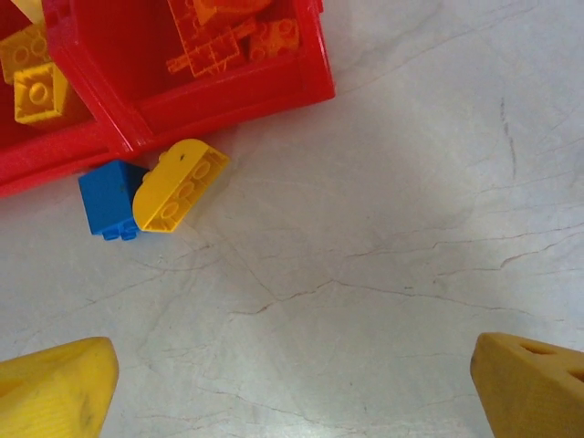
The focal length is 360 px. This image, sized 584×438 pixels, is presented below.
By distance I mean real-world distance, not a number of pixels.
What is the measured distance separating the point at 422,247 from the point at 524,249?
0.168 feet

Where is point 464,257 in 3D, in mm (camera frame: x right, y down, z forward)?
(96, 20, 194)

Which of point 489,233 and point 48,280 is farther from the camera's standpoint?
point 48,280

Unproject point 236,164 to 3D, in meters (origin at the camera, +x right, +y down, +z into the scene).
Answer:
(-0.033, -0.036, 0.231)

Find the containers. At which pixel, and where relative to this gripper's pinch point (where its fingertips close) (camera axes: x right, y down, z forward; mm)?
[228,96], offset (-33, -101, 97)

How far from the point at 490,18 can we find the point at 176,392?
0.962 ft

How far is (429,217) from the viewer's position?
7.87 inches

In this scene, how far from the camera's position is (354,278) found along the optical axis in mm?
208

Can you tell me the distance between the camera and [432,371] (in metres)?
0.194

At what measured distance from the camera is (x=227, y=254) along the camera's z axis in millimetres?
228

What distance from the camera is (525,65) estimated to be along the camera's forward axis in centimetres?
19.3

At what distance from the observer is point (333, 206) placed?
0.701 ft

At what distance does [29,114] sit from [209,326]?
0.175 metres

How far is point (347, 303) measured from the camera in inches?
8.18

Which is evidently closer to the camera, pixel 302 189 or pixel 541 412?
pixel 541 412

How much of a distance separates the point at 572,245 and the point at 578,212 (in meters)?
0.017

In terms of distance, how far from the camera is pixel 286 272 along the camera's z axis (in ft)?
0.716

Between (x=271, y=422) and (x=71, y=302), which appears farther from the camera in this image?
(x=71, y=302)
